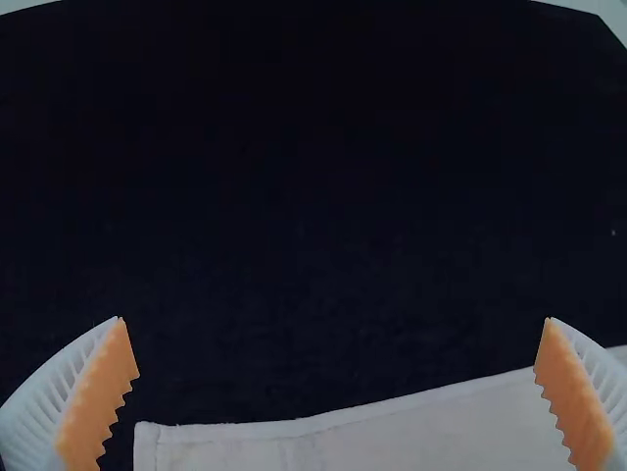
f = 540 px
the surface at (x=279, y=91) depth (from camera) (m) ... 0.416
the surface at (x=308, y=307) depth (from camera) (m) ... 0.318
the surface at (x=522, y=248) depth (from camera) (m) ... 0.374
